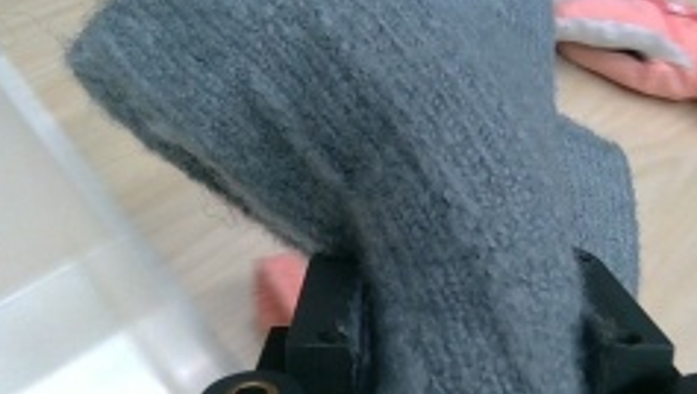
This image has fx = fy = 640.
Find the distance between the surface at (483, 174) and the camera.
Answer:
0.080 meters
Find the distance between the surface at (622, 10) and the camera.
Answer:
0.418 meters
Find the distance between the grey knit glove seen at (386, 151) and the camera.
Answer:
0.081 meters
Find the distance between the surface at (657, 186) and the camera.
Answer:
0.402 meters
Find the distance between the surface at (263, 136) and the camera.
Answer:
0.087 meters
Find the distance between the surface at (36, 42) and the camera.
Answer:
0.401 meters
